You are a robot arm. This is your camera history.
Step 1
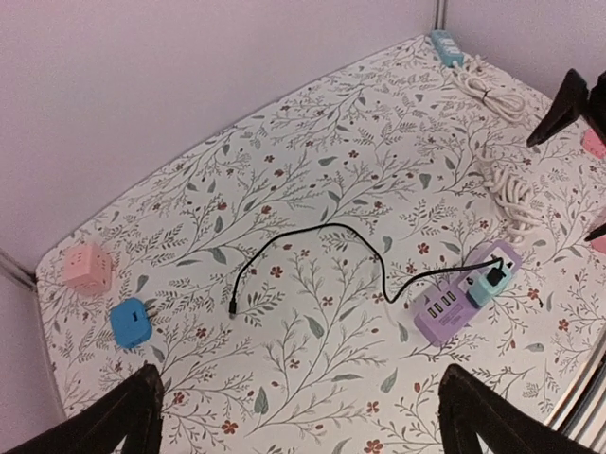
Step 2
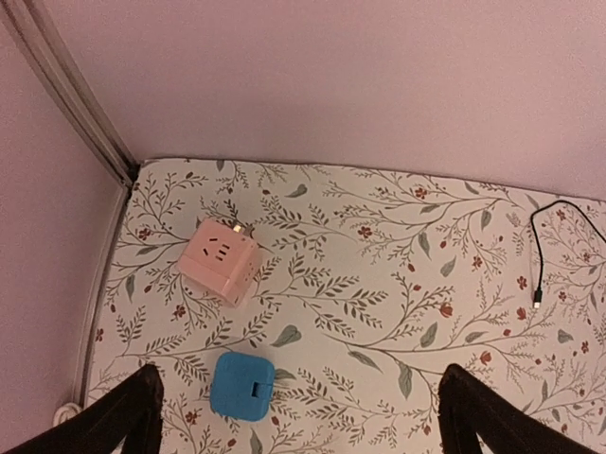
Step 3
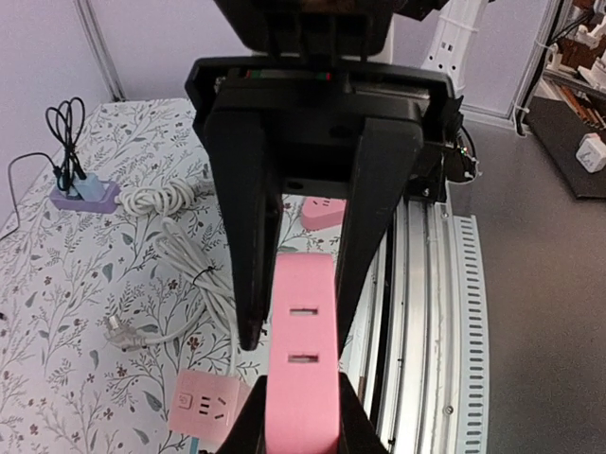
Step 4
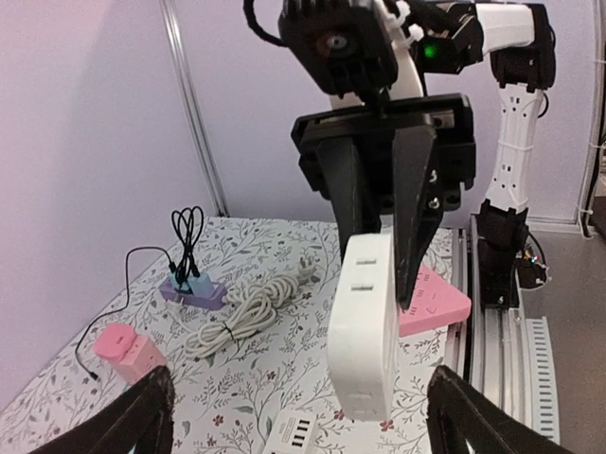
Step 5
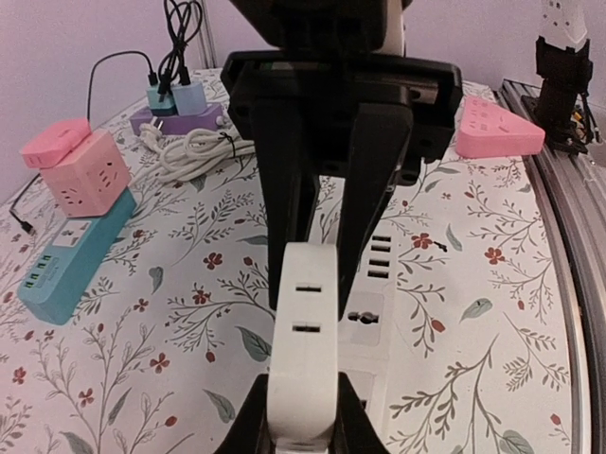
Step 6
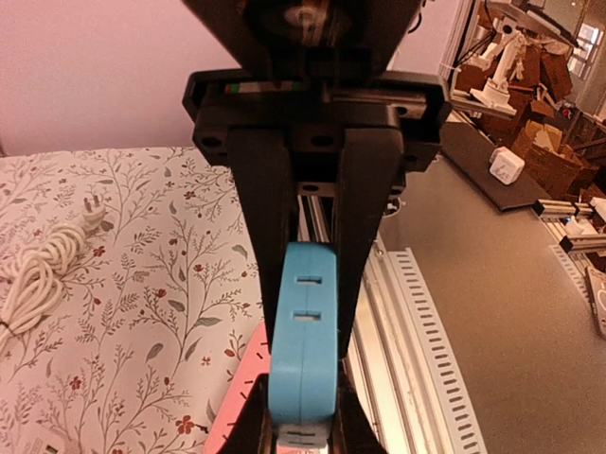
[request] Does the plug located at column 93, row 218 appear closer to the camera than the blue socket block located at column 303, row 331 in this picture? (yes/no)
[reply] no
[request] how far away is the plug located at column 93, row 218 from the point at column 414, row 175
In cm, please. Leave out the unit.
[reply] 55.2
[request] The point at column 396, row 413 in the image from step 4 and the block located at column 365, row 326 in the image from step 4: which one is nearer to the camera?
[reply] block located at column 365, row 326 in the image from step 4
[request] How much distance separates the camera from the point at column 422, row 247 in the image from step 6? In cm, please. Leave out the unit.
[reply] 45.2
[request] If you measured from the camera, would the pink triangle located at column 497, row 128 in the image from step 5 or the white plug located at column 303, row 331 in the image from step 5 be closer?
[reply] white plug
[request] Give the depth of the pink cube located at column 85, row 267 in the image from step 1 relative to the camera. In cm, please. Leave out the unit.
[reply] 40.0
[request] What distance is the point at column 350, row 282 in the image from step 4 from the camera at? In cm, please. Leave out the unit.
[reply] 10.1
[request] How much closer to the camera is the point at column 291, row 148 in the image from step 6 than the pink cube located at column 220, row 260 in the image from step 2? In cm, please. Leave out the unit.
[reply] 17.0
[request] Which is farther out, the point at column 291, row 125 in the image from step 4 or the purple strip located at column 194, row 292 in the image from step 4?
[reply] point at column 291, row 125 in the image from step 4
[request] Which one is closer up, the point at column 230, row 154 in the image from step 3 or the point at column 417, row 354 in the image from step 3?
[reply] point at column 230, row 154 in the image from step 3
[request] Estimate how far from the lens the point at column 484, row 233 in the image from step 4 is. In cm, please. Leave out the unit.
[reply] 49.0
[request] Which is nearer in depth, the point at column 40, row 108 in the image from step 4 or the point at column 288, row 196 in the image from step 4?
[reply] point at column 40, row 108 in the image from step 4
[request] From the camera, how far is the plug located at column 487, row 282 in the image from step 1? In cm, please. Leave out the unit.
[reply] 29.2
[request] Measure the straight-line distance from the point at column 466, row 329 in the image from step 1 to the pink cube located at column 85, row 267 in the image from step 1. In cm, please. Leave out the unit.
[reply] 52.0
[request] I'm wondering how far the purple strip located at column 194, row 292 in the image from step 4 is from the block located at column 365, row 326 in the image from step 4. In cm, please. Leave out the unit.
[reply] 56.0
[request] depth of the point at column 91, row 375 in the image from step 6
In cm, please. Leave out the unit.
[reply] 25.4
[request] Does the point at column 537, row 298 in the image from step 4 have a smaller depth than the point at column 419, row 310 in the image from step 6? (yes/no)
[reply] no
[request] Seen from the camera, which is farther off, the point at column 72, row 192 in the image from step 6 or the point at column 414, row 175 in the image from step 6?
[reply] point at column 414, row 175 in the image from step 6
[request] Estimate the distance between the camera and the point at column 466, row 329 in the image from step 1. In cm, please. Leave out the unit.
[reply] 33.8
